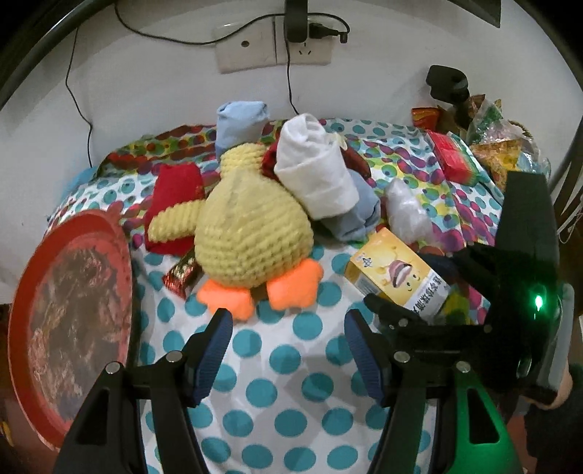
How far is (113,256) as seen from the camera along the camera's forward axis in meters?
0.21

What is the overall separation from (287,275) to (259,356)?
0.07m

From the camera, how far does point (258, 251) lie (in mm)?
139

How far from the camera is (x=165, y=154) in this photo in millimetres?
317

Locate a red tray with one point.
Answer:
(22,292)

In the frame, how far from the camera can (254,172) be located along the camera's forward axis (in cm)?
19.4

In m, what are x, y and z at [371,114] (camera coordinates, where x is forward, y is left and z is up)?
(0.341, -0.156, 0.256)

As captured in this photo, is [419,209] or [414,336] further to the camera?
[419,209]

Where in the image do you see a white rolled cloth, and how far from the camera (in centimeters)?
(313, 171), 14.8 centimeters

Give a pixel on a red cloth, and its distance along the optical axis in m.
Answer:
(177, 183), 0.202 m

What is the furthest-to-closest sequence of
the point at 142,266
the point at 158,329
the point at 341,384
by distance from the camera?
the point at 142,266, the point at 158,329, the point at 341,384

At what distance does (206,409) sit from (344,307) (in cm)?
14.3

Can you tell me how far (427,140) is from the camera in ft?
0.99

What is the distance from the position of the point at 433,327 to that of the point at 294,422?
12.0cm

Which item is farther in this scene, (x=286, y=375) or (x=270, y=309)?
(x=270, y=309)

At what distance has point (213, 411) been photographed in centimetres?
13.5

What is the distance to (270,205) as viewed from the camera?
0.15m

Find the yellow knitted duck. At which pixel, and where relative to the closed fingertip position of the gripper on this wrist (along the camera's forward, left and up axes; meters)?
[251,226], offset (0.007, 0.022, 0.050)

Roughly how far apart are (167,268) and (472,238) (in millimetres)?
358

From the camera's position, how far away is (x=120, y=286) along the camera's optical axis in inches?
7.63

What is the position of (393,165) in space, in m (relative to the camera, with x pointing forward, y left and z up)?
(0.278, -0.151, 0.123)
